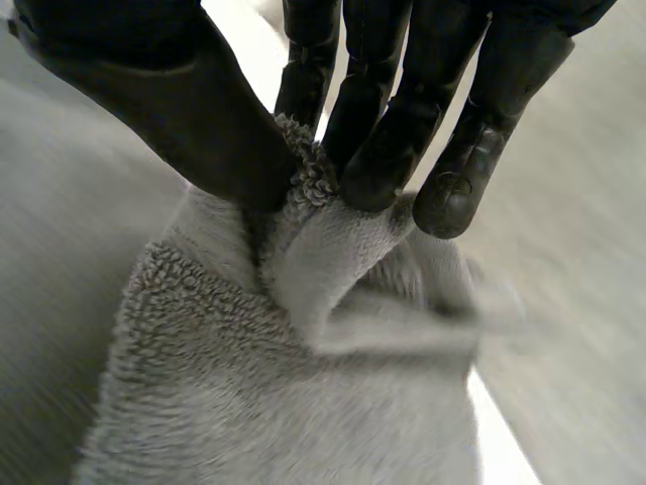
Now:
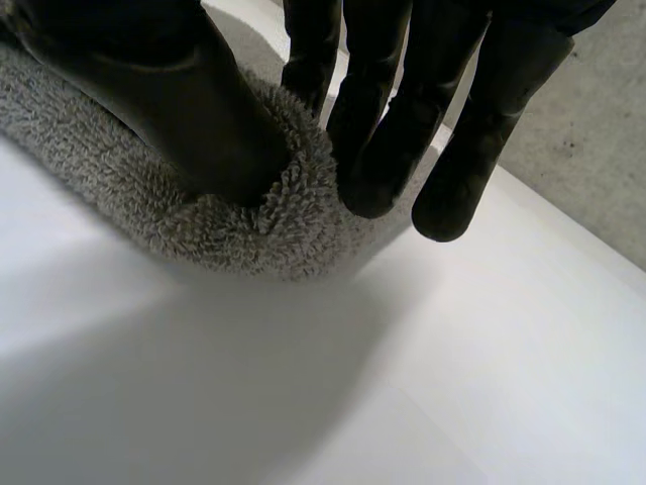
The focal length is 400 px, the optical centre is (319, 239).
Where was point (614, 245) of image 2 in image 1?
[531, 457]
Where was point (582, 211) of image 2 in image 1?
[513, 411]
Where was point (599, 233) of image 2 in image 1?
[520, 440]
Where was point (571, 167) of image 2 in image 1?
[517, 364]
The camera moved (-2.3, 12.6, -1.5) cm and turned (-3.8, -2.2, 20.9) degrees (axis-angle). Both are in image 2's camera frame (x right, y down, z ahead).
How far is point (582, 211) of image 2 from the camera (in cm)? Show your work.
Same point in image 1: (513, 411)
Lens distortion: small
Without the rotation = (513, 411) rotated by (3.8, 2.2, -20.9) degrees = (572, 302)
Disparity in y = 302 - 211 = 91 px
Pixels from centre = 302 - 239 = 63 px
Depth = (focal length * move down - pixels from centre * move ahead) / disparity = (400 * 12.6 - 63 * (-1.5)) / 91 = (5040 - (-94.5)) / 91 = 5134.5 / 91 = 56.4 cm
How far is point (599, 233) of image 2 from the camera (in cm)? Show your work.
Same point in image 1: (520, 440)
Lens distortion: small
Without the rotation = (520, 440) rotated by (3.8, 2.2, -20.9) degrees = (588, 326)
Disparity in y = 326 - 233 = 93 px
Pixels from centre = 326 - 239 = 87 px
Depth = (focal length * move down - pixels from centre * move ahead) / disparity = (400 * 12.6 - 87 * (-1.5)) / 93 = (5040 - (-130.5)) / 93 = 5170.5 / 93 = 55.6 cm
